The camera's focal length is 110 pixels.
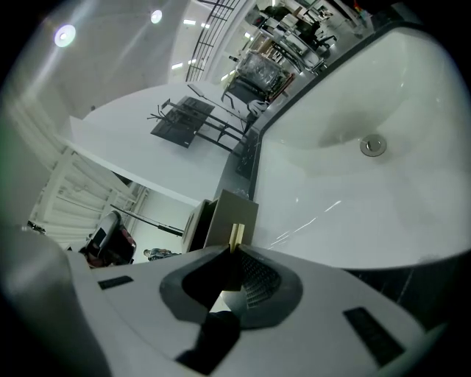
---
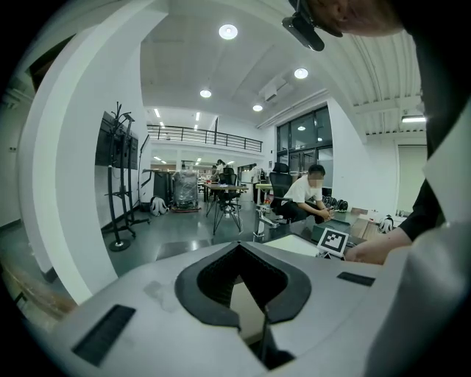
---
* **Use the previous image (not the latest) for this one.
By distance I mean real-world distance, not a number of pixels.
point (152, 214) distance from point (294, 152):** 407 centimeters
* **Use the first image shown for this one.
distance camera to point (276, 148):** 22 centimeters
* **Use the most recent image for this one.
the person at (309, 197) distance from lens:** 134 centimeters
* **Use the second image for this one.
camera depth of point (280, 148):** 642 centimeters
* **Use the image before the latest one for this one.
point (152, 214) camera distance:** 304 centimeters
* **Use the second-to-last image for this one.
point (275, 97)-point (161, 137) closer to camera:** point (161, 137)
